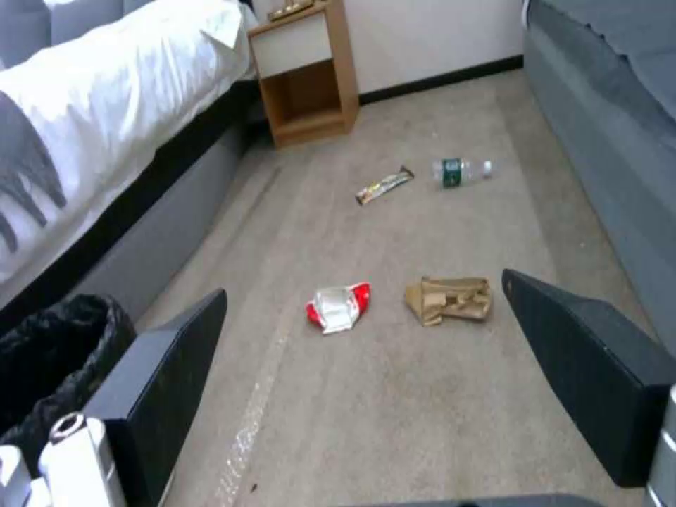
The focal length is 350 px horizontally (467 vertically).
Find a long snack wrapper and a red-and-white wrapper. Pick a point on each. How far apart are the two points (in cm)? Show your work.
Long snack wrapper: pixel (384, 185), depth ≈ 119.8 cm
Red-and-white wrapper: pixel (338, 308), depth ≈ 80.2 cm
Offset in the image plane ≈ 31.1 cm
Depth offset = 119.8 - 80.2 = 39.6 cm
Total distance = √(offset in the image plane² + depth offset²) = √(31.1² + 39.6²) = 50.4 cm
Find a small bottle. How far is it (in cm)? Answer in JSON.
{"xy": [459, 172], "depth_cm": 105.6}
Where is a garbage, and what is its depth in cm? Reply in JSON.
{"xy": [362, 285], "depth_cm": 83.6}
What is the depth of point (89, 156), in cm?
84.9
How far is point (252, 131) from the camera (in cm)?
206.9
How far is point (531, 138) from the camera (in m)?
1.17
